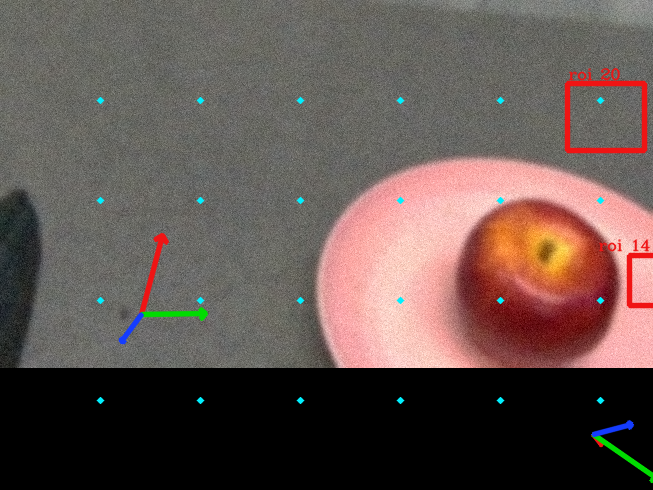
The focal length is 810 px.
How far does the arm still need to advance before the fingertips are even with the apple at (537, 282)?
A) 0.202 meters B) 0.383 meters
A
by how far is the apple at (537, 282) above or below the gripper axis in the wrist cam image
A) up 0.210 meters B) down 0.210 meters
B
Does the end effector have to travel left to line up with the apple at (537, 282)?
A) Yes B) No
B
